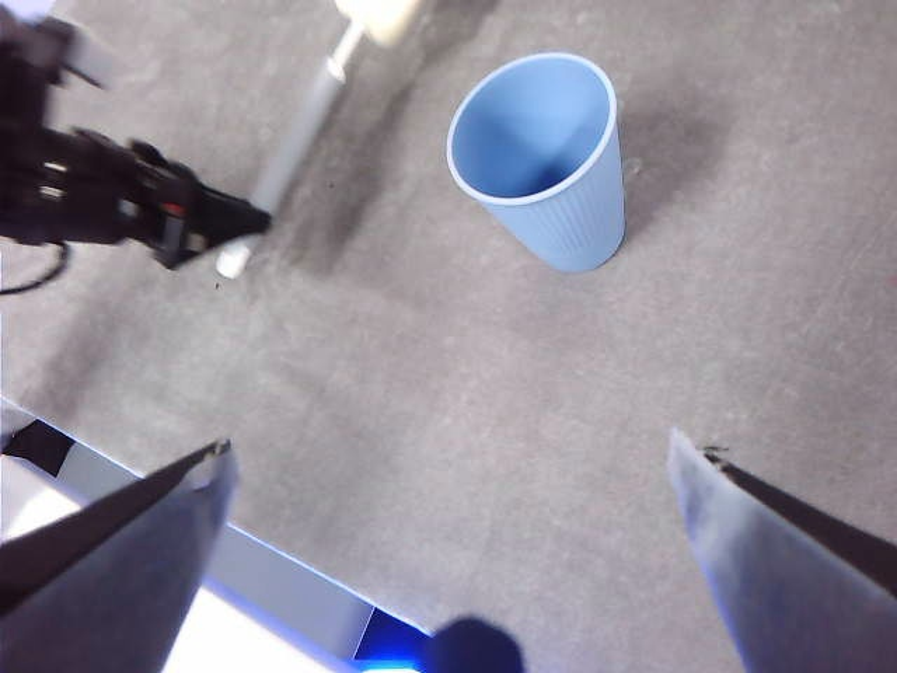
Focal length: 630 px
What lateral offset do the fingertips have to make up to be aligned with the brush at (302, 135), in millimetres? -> About 128 mm left, I think.
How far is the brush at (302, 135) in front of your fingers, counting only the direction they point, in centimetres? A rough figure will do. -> It's 43 cm.
